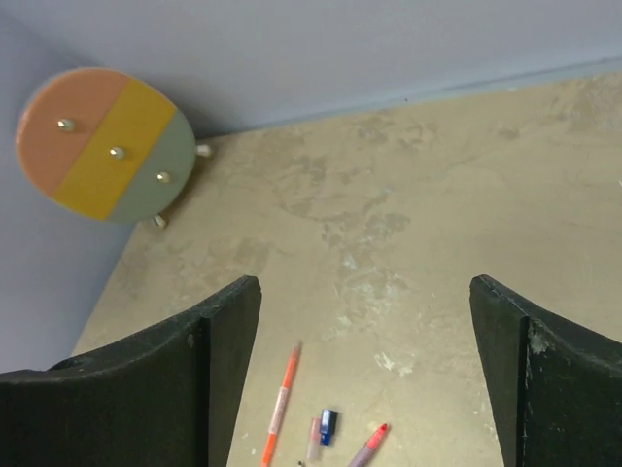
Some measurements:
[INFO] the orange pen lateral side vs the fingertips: Left.
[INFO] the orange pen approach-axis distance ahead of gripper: 124 millimeters.
